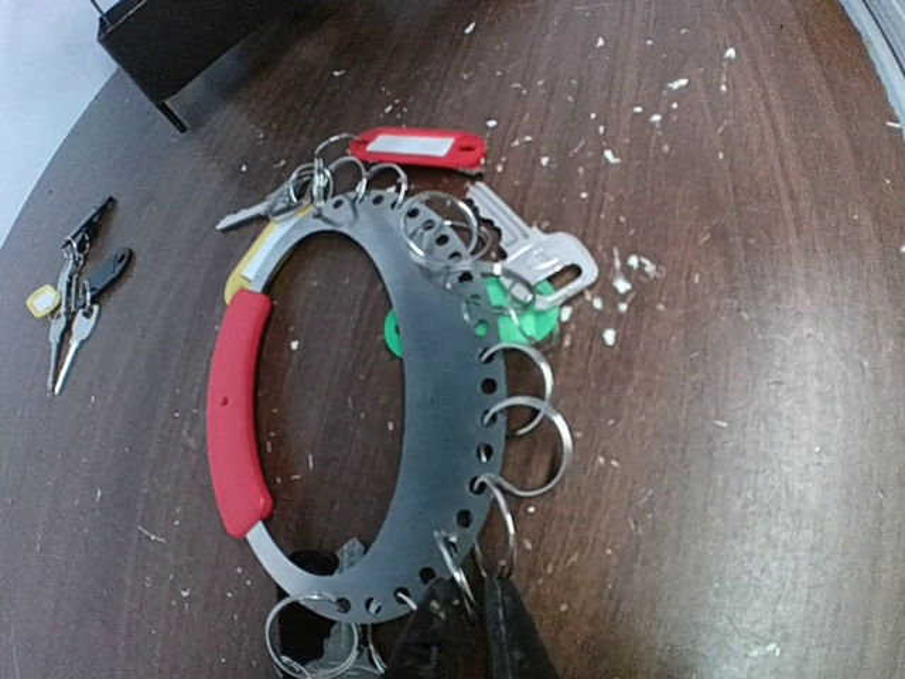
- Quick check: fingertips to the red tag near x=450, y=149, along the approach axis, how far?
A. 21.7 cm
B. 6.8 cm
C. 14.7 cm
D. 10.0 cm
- D
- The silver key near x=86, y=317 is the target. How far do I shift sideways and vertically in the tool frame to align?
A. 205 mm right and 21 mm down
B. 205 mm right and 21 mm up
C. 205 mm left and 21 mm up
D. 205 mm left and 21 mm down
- C
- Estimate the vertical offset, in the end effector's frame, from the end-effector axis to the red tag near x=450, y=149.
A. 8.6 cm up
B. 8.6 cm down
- A
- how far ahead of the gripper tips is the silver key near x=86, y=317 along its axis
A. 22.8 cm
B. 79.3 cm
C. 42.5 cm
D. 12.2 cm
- D
